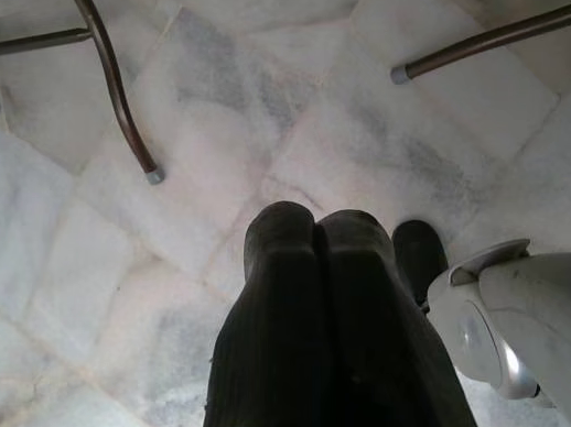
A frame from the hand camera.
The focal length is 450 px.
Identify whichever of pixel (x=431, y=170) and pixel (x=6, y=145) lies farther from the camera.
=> Pixel (x=6, y=145).
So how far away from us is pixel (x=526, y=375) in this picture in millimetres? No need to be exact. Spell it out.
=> Two hundred sixty millimetres.
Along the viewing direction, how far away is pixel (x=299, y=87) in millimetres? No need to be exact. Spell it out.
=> Six hundred fifty-six millimetres.
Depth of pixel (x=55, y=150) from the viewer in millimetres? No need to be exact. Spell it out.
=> Seven hundred forty-six millimetres.
